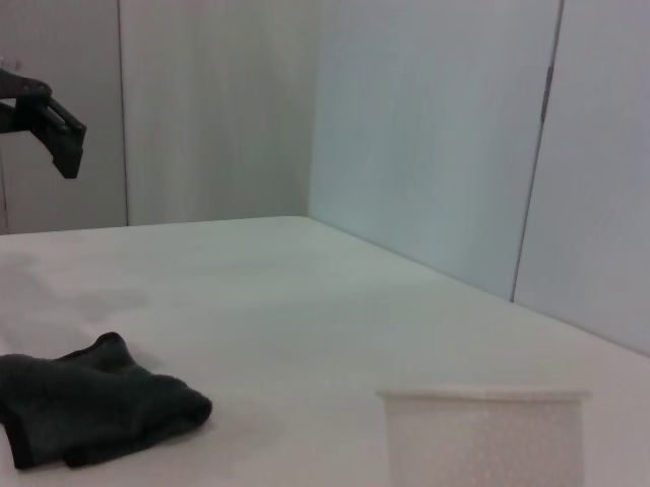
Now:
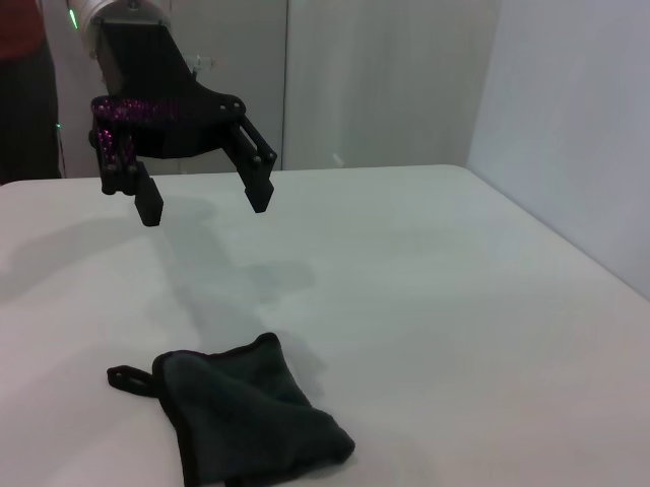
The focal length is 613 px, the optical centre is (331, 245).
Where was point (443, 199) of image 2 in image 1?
[284, 236]
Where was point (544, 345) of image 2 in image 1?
[391, 323]
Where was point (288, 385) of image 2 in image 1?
[134, 369]
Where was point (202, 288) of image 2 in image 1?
[30, 318]
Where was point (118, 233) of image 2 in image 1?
out of view
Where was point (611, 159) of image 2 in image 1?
[423, 172]
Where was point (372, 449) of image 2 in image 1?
[231, 415]
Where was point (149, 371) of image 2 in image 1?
out of view
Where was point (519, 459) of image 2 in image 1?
[378, 401]
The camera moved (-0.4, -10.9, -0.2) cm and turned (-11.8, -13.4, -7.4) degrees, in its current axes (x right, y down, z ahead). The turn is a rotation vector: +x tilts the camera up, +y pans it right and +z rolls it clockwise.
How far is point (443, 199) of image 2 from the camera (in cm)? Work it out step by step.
Same point in image 1: (284, 236)
Lens distortion: small
Corrected for the turn = (284, 236) rotated by (11.8, 13.4, 7.4) degrees = (439, 110)
Disparity in y = 110 - 199 = -89 px
Pixels from centre = 110 - 245 = -135 px
Depth = (focal length * move down - pixels from centre * move ahead) / disparity = (613 * (-10.9) - (-135) * (-0.2)) / (-89) = (-6681.7 - 27) / (-89) = -6708.7 / (-89) = 75.4 cm
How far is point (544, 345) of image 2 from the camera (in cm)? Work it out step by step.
Same point in image 1: (391, 323)
Lens distortion: small
Corrected for the turn = (391, 323) rotated by (11.8, 13.4, 7.4) degrees = (538, 214)
Disparity in y = 214 - 345 = -131 px
Pixels from centre = 214 - 245 = -31 px
Depth = (focal length * move down - pixels from centre * move ahead) / disparity = (613 * (-10.9) - (-31) * (-0.2)) / (-131) = (-6681.7 - 6.2) / (-131) = -6687.9 / (-131) = 51.1 cm
